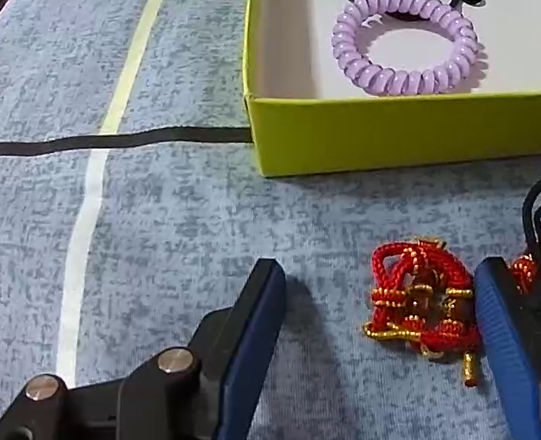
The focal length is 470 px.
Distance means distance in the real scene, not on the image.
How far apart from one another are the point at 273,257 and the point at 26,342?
0.082 meters

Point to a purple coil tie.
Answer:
[408, 40]

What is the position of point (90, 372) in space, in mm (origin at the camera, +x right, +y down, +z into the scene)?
(-52, 43, 122)

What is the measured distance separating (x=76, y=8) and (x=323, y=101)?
0.542ft

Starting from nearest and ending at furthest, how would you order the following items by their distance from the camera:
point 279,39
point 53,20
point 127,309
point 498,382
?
point 498,382, point 127,309, point 279,39, point 53,20

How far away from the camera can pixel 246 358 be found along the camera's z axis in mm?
90

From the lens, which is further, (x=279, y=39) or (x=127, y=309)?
(x=279, y=39)

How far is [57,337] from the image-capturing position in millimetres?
127

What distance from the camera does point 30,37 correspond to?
0.199 metres

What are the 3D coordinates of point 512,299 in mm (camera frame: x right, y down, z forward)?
(52, 19, 93)

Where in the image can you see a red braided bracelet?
(423, 304)

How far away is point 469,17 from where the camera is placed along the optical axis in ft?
0.553

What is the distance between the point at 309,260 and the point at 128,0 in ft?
0.516

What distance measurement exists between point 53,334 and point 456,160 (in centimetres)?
13.3

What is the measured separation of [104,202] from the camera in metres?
0.147

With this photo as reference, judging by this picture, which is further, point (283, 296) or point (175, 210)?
point (175, 210)

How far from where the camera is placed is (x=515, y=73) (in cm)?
15.1

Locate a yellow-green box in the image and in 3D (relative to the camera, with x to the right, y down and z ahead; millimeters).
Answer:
[538, 136], at (80, -24, 123)

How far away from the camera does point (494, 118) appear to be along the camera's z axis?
0.115 metres

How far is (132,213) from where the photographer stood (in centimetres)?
14.4
